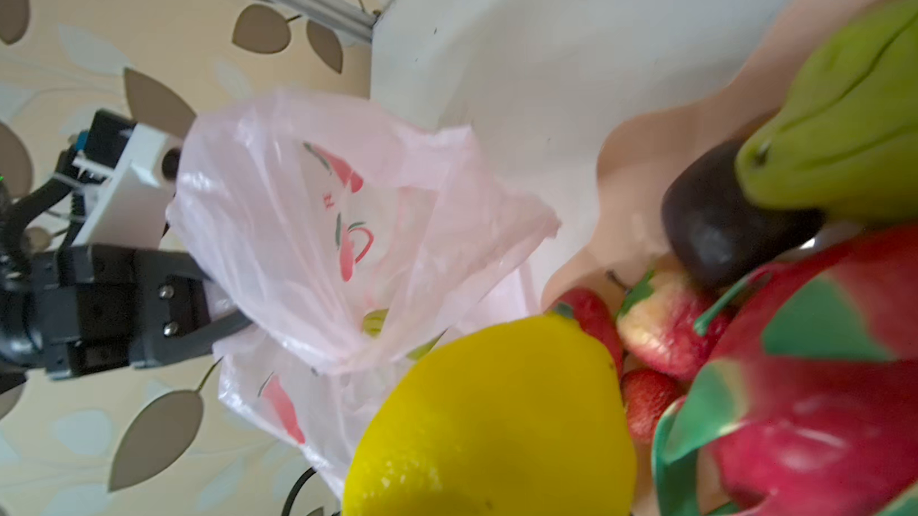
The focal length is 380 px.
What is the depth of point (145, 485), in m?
0.570
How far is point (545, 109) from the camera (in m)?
0.333
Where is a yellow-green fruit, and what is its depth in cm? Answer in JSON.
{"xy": [491, 487], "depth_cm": 6.8}
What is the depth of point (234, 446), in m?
0.637
